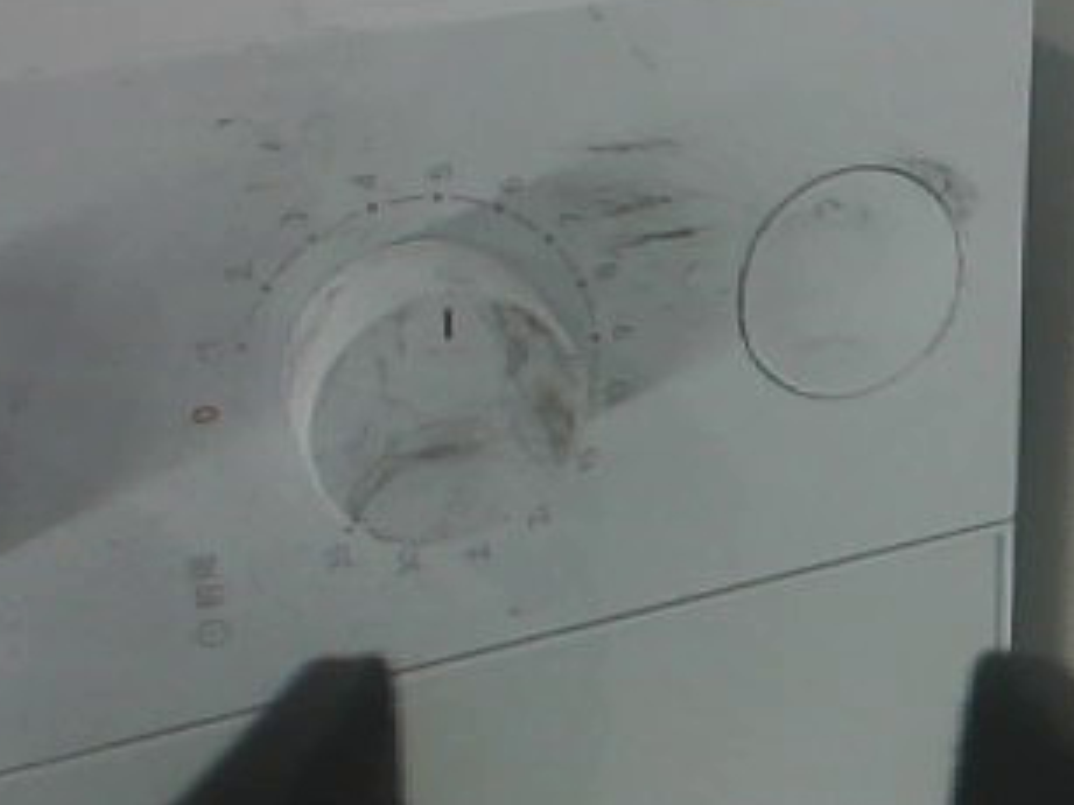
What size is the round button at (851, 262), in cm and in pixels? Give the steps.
True span ≈ 3.6 cm
Opposite edges: (851, 166), (851, 397)
Span in the image = 397 - 166 = 231 px
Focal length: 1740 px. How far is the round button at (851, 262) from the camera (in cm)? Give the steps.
Depth = focal length * true span / span in the image = 1740 * 3.6 / 231 = 27.1 cm
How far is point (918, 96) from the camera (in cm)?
24.8
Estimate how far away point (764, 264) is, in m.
0.249
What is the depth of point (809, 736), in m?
0.285
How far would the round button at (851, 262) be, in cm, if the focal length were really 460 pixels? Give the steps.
Depth = focal length * true span / span in the image = 460 * 3.6 / 231 = 7.2 cm
